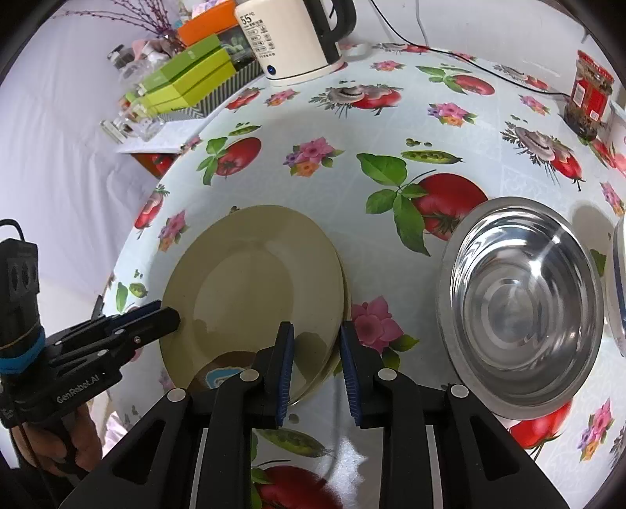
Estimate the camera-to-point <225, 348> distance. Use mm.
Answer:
Around 148 millimetres.
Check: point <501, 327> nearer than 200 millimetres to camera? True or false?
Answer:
True.
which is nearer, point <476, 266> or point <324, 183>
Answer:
Point <476, 266>.
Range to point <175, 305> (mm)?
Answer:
Around 169 millimetres.
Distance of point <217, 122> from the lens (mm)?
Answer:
Around 331 millimetres.
